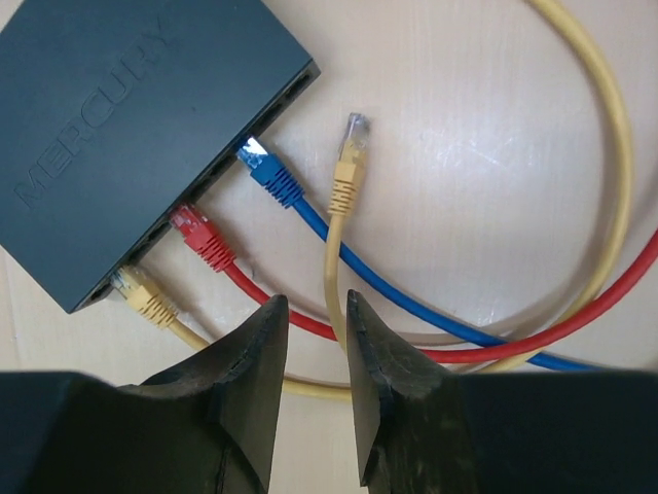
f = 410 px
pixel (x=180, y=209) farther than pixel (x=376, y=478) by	0.11m.
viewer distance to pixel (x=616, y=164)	0.18m.
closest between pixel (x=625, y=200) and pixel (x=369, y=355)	Pixel (x=369, y=355).
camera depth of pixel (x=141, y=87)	0.16m.
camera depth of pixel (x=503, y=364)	0.19m.
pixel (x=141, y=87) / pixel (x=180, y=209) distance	0.05m.
